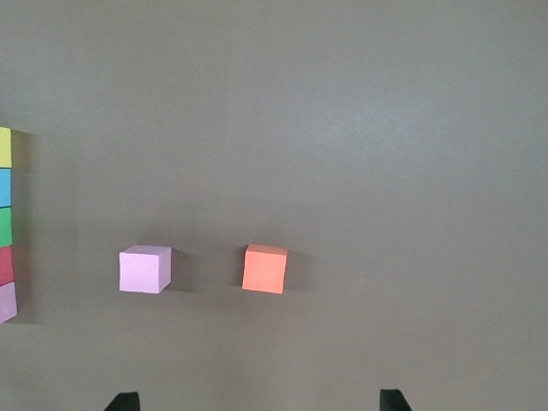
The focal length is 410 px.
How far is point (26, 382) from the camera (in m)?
0.716
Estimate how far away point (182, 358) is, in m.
0.703
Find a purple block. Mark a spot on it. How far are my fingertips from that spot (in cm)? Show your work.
Where the fingertips would meet: pixel (260, 397), depth ≈ 16.4 cm
Purple block: pixel (144, 263), depth ≈ 60.3 cm
Ahead = object depth - fingertip depth = 60.3 - 16.4 = 43.9 cm
Right of the fingertips ≈ -20.3 cm
Down from the fingertips ≈ -4.0 cm
Distance = √(ahead² + right² + down²) = √(43.9² + (-20.3)² + (-4.0)²) = 48.5 cm
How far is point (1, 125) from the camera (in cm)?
62.9
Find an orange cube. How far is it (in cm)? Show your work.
Pixel: (265, 261)
Edge pixels: (244, 266), (284, 270)
Span in the image = √((284 - 244)² + (270 - 266)²) = 40 px
Actual span ≈ 6.0 cm
Depth = focal length × actual span / span in the image = 410 × 6.0 / 40 = 61.5 cm
